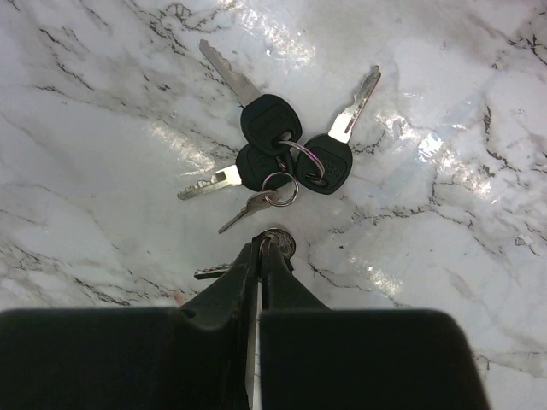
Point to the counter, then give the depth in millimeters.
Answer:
(444, 128), 136 millimeters

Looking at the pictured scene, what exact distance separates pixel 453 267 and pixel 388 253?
0.102ft

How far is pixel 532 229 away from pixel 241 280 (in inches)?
5.21

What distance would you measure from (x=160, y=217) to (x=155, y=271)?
2.9cm

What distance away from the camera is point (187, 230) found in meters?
0.157

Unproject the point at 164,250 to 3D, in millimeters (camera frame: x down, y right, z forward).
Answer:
(21, -54, 162)

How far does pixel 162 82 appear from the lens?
138 millimetres

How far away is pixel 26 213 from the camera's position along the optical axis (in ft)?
0.528

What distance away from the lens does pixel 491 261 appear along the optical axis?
152 millimetres

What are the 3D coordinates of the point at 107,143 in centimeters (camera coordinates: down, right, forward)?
(-2.8, -7.5, 14.8)

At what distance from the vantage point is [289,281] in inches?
3.87

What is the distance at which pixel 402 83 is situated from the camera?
0.132 m

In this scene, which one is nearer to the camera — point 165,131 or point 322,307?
point 322,307

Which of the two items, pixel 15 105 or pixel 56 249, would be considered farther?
pixel 56 249

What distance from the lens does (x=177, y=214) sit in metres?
0.156

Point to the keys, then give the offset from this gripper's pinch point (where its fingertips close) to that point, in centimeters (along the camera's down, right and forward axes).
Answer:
(282, 158), offset (-4.0, 0.9, -1.1)

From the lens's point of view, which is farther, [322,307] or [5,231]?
[5,231]

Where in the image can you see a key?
[282, 242]

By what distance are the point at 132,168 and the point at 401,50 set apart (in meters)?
0.123

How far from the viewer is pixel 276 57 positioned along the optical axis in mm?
132
